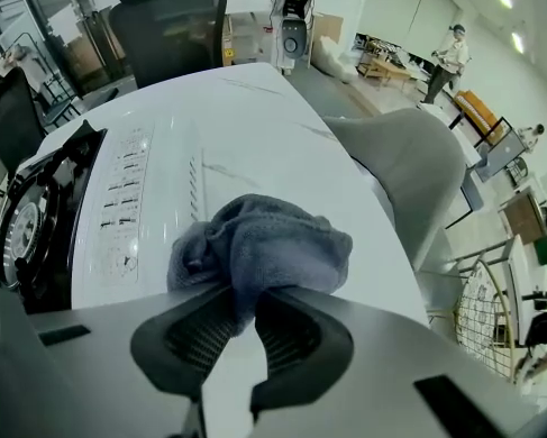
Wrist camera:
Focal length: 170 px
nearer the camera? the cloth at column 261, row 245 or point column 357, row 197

The cloth at column 261, row 245

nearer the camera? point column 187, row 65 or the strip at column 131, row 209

The strip at column 131, row 209

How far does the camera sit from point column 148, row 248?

85 mm

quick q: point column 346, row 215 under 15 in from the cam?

Yes

